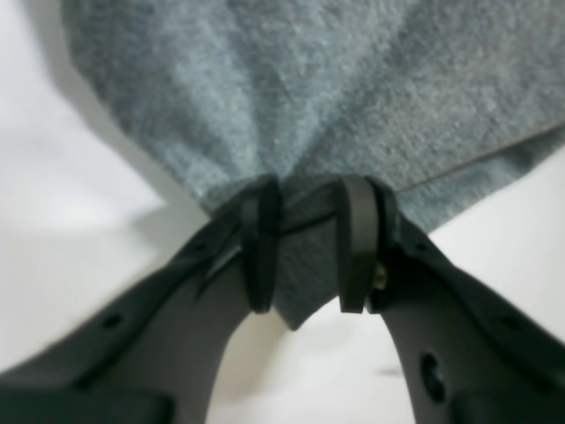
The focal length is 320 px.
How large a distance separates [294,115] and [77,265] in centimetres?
8.7

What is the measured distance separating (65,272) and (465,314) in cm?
11.8

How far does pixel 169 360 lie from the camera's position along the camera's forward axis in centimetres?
6.5

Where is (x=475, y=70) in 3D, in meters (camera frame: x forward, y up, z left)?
(0.122, 0.057, -0.078)

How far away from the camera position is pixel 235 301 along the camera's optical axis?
89mm

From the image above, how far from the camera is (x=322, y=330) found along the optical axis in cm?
12.9

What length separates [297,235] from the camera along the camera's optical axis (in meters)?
0.109

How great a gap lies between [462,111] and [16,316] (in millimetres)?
176

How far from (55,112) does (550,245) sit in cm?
21.9

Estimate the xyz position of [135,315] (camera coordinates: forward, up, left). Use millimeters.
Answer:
(62, -19, 27)

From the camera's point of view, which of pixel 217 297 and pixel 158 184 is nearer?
pixel 217 297

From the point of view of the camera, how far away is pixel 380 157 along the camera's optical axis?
0.120m

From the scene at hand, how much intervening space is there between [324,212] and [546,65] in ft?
0.384

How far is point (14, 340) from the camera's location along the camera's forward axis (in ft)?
0.367

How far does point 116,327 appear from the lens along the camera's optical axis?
60 mm

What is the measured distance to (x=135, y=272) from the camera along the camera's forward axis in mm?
115

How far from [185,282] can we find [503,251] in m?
0.153

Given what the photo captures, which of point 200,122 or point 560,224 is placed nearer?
point 200,122

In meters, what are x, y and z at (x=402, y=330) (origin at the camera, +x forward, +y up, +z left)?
(0.082, -0.032, -0.032)

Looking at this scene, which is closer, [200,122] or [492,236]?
[200,122]

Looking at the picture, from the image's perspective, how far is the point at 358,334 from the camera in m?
0.131
